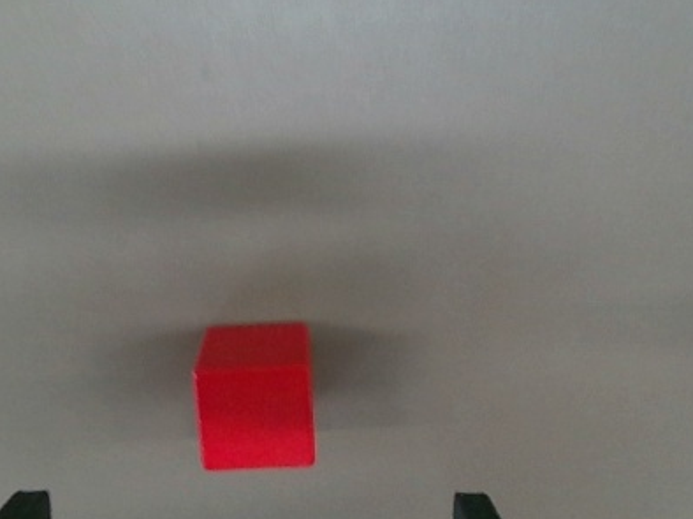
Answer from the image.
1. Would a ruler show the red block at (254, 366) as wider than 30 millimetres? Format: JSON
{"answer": true}
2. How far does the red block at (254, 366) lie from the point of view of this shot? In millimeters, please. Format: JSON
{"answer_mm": 280}
